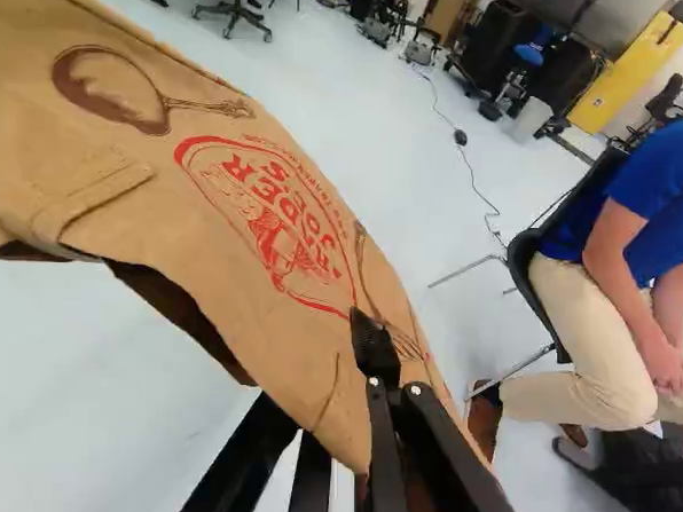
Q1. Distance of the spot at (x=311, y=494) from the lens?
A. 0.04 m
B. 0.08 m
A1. B

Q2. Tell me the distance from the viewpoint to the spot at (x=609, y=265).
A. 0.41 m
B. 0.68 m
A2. B

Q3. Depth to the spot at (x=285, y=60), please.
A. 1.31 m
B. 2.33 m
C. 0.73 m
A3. B

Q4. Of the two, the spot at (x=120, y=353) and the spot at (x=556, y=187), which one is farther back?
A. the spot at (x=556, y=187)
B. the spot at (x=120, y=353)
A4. A

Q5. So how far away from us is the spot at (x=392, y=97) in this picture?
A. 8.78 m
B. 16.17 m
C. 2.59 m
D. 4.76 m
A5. C

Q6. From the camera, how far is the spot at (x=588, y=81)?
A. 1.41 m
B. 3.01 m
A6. B

